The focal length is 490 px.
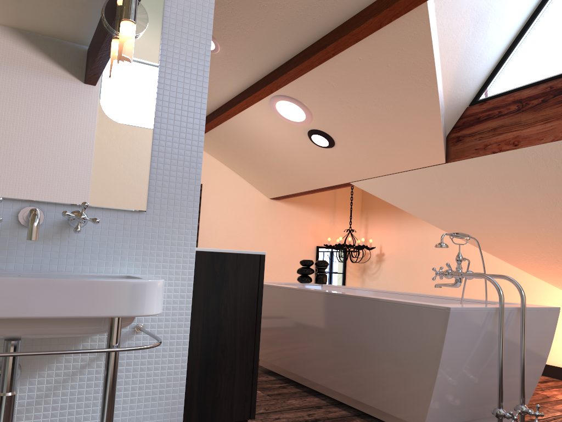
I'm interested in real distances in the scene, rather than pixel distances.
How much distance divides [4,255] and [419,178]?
297cm

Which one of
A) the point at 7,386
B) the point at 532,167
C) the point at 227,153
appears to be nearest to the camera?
the point at 7,386

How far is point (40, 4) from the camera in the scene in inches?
53.2

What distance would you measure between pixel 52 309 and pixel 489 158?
2792 mm

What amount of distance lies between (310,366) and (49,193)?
6.99 ft

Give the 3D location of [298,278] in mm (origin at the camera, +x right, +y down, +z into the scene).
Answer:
(148, 413, 4157)

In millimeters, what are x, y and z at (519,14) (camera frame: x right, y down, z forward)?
(1410, -1279, 2876)

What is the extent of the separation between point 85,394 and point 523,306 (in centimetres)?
193

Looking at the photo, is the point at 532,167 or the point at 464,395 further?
the point at 532,167

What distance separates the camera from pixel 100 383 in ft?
4.55

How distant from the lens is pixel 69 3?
1390 millimetres

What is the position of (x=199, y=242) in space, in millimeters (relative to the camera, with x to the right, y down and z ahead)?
(-867, 123, 5172)

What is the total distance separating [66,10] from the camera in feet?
4.54

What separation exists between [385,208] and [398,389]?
3709mm

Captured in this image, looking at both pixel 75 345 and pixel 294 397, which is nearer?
pixel 75 345

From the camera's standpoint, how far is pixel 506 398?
245 cm

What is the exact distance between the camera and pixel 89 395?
137 cm

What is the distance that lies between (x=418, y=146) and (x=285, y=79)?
1017 mm

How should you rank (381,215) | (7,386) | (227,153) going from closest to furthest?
(7,386)
(227,153)
(381,215)

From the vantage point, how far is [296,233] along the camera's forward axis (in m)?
5.76

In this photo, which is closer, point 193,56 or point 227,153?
point 193,56

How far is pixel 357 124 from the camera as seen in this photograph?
3.48m

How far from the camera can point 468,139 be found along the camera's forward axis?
3.22 metres
